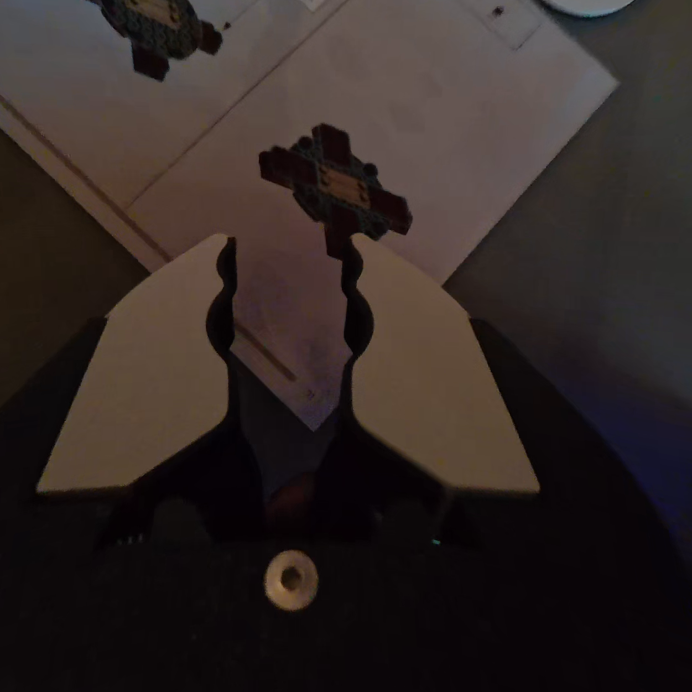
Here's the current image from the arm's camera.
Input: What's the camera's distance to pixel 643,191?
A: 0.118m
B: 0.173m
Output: B
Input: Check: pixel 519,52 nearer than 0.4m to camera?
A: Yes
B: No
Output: A
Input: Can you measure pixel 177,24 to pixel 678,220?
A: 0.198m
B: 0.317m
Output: A
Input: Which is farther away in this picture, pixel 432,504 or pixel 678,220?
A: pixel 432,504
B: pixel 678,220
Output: B
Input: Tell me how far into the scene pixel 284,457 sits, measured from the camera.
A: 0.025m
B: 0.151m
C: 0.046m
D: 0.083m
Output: B
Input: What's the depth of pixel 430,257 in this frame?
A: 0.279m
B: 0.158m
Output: B
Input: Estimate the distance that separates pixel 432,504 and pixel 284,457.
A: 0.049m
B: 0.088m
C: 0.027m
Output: B
